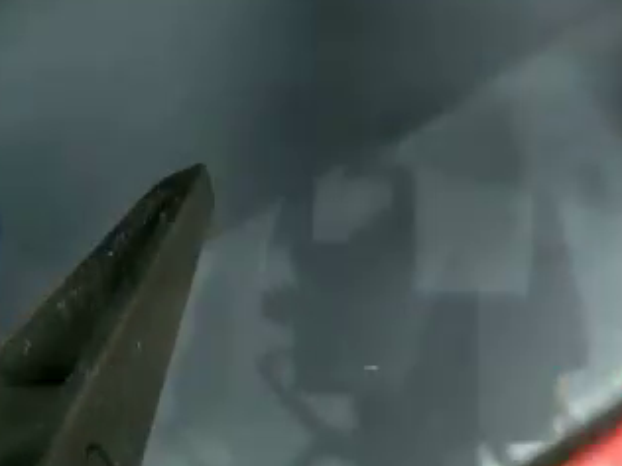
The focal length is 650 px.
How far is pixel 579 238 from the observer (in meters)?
0.20

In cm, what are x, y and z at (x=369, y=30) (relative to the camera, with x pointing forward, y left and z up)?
(23.0, -2.1, 7.3)

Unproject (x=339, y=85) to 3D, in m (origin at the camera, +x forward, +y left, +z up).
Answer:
(0.227, -0.010, 0.052)

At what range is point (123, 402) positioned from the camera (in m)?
0.09

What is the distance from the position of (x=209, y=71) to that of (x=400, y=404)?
13.5 cm

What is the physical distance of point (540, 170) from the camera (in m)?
0.20

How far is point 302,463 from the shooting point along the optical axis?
20.0cm

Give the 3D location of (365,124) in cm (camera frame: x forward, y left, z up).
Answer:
(22.1, -1.9, 3.7)

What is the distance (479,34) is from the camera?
0.22 meters

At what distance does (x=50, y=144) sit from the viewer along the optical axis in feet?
0.81

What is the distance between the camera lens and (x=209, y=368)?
0.695 ft

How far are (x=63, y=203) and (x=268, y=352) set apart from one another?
0.09m

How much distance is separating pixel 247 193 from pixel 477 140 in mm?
80

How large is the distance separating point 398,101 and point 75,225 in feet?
0.40

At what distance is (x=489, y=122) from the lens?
0.21 meters

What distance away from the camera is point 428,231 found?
20.7 centimetres

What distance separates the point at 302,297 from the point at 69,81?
0.398ft

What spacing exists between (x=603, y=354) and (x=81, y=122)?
7.82 inches
